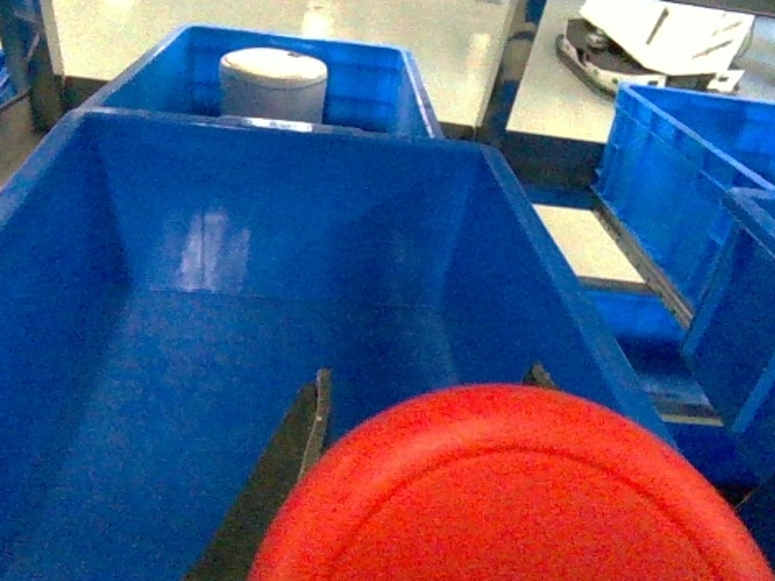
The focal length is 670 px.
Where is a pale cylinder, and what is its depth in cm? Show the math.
Location: (275, 82)
Opposite edges: (220, 79), (325, 88)
Size in the image = sqrt((325 - 220)^2 + (88 - 79)^2) = 105 px
Real size ≈ 13.4 cm
Depth = focal length * real size / size in the image = 670 * 13.4 / 105 = 85.5 cm
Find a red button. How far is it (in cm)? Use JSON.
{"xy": [513, 519], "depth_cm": 7.3}
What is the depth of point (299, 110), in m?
0.856
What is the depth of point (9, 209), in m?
0.391
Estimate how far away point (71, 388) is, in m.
0.492
